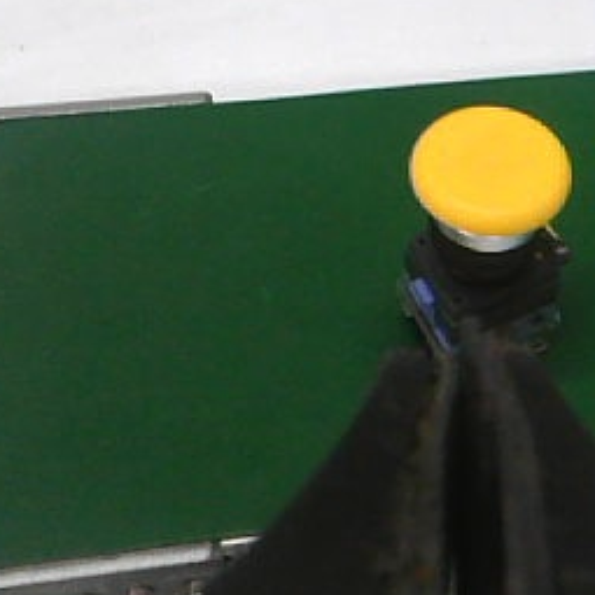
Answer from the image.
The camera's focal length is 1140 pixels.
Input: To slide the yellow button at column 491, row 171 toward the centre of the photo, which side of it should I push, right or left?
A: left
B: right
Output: B
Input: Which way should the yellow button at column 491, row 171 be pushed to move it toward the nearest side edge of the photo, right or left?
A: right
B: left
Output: A
